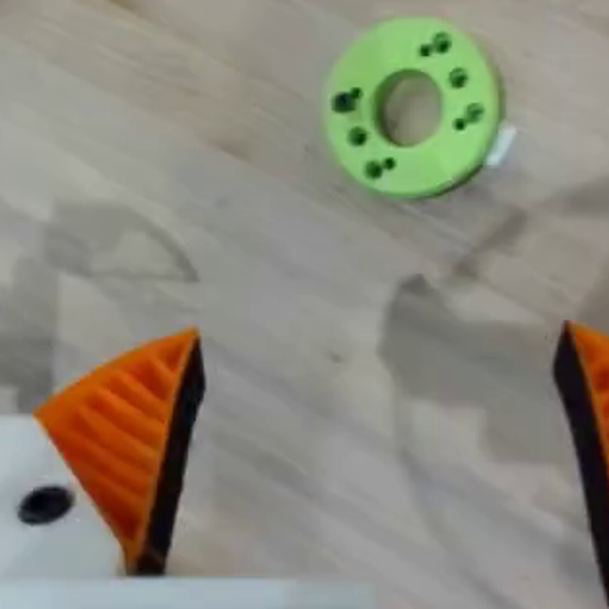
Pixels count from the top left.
The breadth of the bright green round plastic disc is about 8.9 cm.
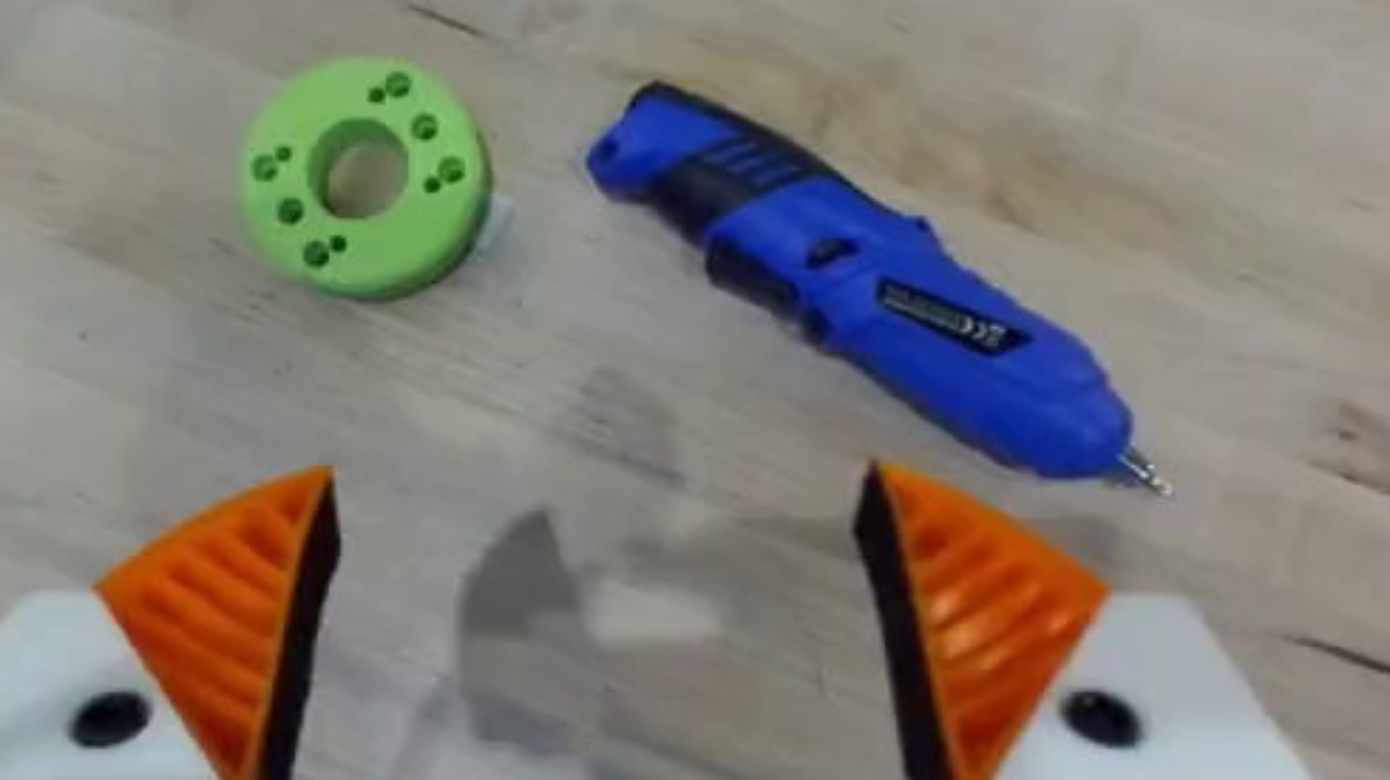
The breadth of the green holed disc is about 9.1 cm.
